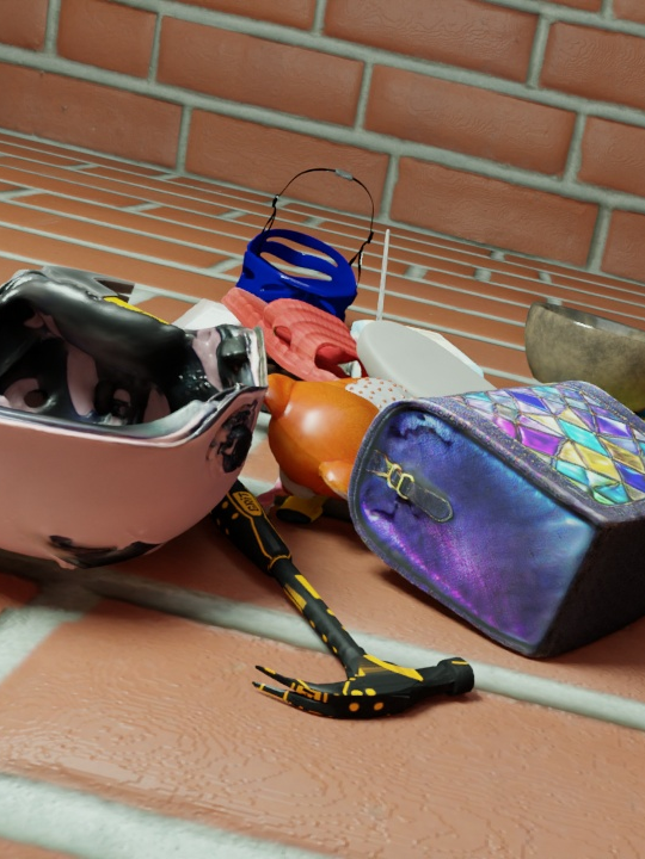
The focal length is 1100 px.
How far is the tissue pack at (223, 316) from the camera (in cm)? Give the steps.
Edge pixels: (181, 314), (357, 363)
Real size ~ 19.4 cm
Size in pixels = sqrt((357 - 181)**2 + (363 - 314)**2) = 183 px
Depth = focal length * real size / size in pixels = 1100 * 19.4 / 183 = 116.6 cm
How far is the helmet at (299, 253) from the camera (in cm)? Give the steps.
Edge pixels: (335, 168), (296, 300)
Real size ~ 17.3 cm
Size in pixels = sqrt((335 - 296)**2 + (300 - 168)**2) = 138 px
Depth = focal length * real size / size in pixels = 1100 * 17.3 / 138 = 137.9 cm
